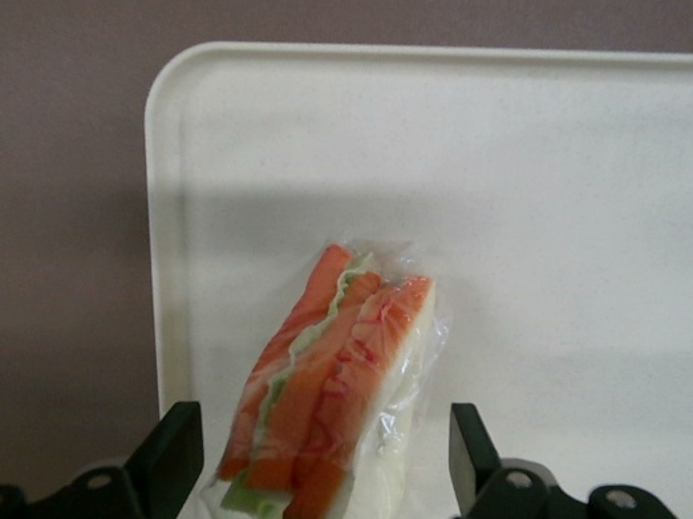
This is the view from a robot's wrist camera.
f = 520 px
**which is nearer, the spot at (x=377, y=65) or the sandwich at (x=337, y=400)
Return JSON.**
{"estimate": "sandwich at (x=337, y=400)"}

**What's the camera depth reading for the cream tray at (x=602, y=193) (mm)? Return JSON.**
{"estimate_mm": 214}

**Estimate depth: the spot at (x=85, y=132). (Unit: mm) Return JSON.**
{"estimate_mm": 237}

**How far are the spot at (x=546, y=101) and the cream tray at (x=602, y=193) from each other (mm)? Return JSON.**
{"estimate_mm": 46}

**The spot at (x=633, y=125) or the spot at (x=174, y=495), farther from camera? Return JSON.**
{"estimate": "spot at (x=633, y=125)"}

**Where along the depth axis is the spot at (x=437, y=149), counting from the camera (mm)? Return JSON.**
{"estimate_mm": 218}

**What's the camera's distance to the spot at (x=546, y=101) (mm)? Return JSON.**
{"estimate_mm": 209}

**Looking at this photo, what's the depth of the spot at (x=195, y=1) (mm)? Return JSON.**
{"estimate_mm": 219}

